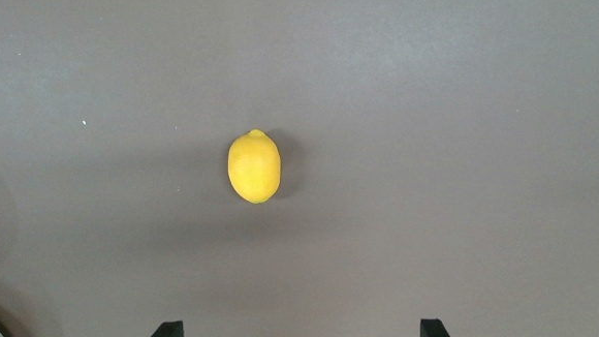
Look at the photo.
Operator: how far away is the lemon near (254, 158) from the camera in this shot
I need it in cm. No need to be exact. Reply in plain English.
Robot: The z-distance from the camera to the lemon near (254, 158) is 47 cm.
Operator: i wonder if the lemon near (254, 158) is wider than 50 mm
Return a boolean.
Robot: true
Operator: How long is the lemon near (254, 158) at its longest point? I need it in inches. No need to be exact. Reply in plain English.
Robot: The span of the lemon near (254, 158) along its longest direction is 4 in.
